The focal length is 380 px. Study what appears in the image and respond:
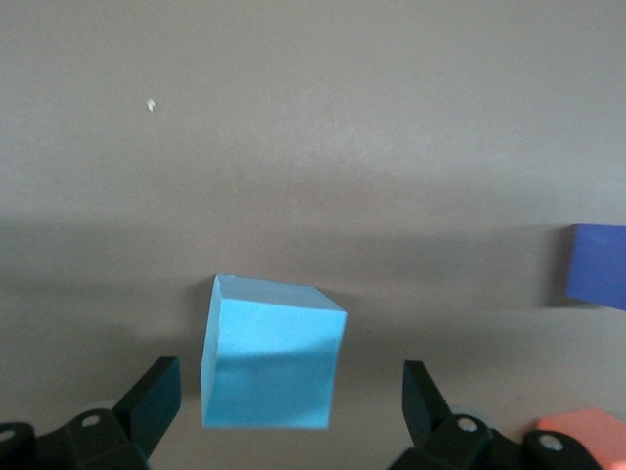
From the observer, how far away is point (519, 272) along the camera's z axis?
27.8cm

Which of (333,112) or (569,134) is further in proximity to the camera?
(569,134)

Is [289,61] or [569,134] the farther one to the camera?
[569,134]

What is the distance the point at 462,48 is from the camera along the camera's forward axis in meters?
0.248

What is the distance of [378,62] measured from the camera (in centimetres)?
23.2

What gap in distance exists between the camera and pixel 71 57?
0.187m

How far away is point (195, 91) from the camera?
0.205 m

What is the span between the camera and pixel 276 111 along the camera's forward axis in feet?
0.714

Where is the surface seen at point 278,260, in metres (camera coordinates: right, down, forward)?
(-0.022, 0.013, 0.226)

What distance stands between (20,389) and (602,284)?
1.201 feet

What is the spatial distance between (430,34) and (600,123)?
0.515 ft

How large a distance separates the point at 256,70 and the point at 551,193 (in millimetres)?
227

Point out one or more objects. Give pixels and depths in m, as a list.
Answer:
- blue block [275, 353]: 0.157 m

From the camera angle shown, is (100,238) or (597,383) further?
(597,383)

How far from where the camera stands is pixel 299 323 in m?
0.160

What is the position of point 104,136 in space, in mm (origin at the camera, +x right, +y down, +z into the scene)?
(-110, -53, 195)

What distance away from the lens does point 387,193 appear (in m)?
0.242

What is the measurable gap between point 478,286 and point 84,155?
0.258 m
